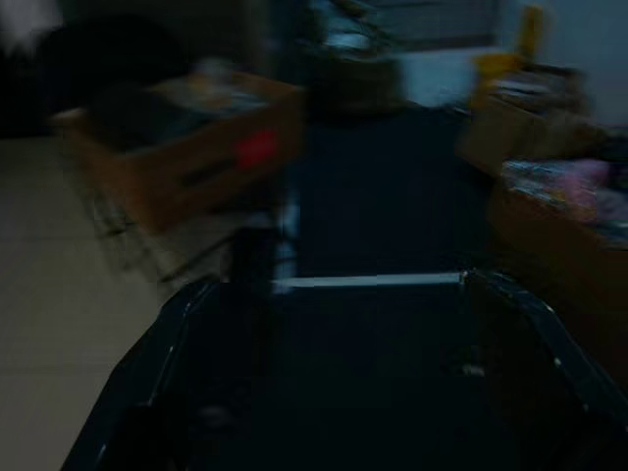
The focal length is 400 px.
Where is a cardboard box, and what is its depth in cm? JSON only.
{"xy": [164, 183], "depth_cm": 77.9}
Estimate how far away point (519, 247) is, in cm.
101.6
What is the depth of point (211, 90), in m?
1.020
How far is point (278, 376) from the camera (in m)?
0.962
